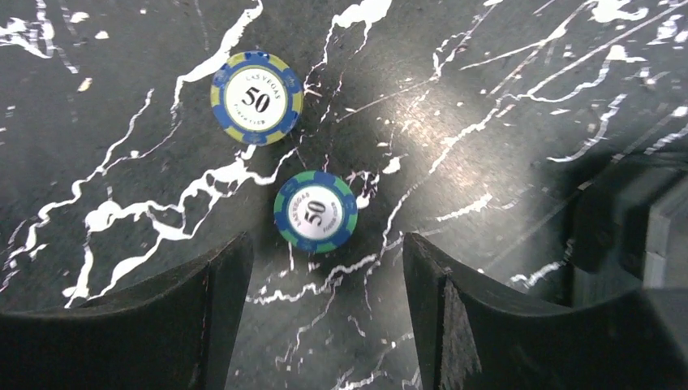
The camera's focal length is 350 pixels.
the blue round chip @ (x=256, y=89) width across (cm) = 3.9
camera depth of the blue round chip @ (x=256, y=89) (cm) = 15.2
